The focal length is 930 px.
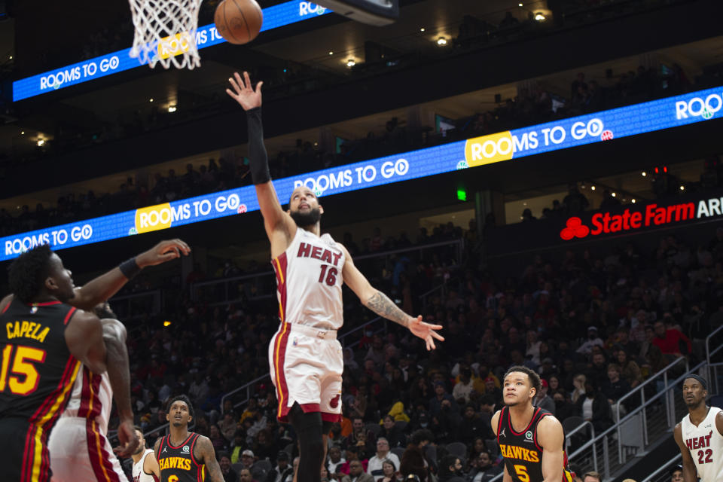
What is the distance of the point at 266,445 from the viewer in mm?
15664

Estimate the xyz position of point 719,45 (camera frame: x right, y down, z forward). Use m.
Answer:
(9.16, -5.00, 23.75)

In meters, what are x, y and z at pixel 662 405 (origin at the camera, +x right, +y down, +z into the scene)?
(4.49, 2.46, 13.87)

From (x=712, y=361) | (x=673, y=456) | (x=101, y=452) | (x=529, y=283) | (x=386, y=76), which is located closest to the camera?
(x=101, y=452)

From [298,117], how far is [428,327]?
2045 centimetres

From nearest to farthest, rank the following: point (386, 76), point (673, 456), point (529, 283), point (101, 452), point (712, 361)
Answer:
point (101, 452) → point (673, 456) → point (712, 361) → point (529, 283) → point (386, 76)

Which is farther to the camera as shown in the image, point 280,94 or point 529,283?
point 280,94

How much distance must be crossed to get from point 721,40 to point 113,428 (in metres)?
17.4

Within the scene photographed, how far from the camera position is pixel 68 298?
529cm

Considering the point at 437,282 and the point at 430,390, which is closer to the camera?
the point at 430,390

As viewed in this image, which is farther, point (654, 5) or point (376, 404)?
point (654, 5)

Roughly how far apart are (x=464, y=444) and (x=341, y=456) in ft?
6.43

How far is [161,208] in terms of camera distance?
82.3ft

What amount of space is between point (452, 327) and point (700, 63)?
1181 centimetres

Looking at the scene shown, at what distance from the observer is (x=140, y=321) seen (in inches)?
1081

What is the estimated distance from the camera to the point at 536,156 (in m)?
21.0

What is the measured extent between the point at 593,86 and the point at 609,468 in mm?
11075

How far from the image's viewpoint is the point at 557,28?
22.3 metres

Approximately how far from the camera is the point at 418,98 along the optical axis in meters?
24.4

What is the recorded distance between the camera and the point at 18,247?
27234mm

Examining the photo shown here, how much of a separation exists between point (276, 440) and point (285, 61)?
17.2 metres

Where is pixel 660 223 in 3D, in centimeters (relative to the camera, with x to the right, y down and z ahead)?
(649, -38, 2014)

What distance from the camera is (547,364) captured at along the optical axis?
48.0 feet
